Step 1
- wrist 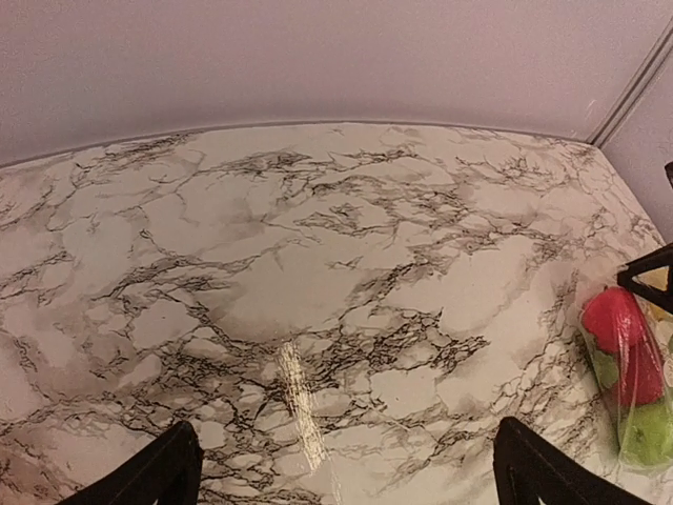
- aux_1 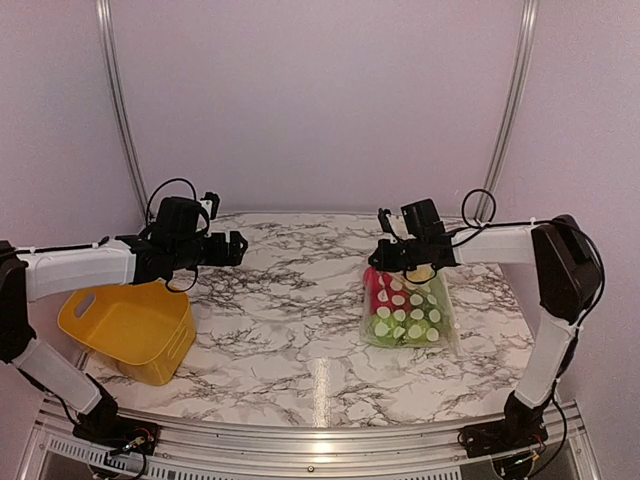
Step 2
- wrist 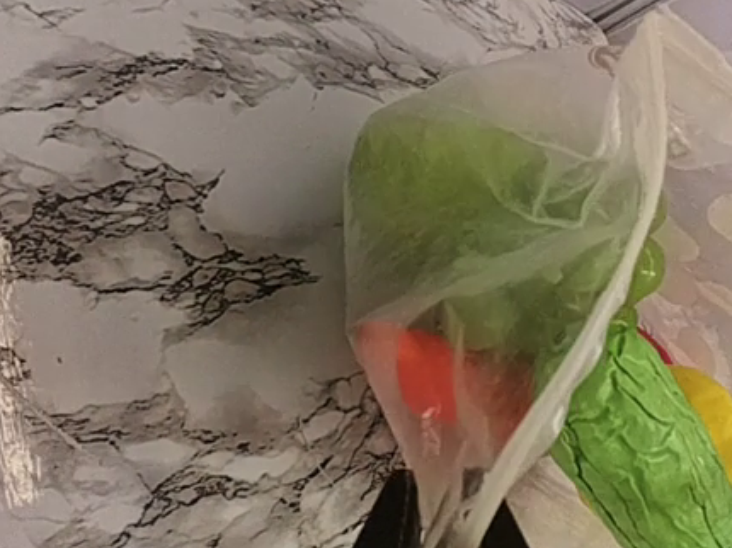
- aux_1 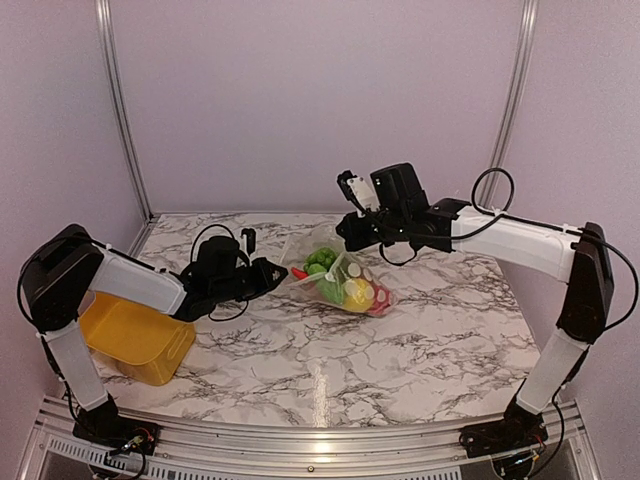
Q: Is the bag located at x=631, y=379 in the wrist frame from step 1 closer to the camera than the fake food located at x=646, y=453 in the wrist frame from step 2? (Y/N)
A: N
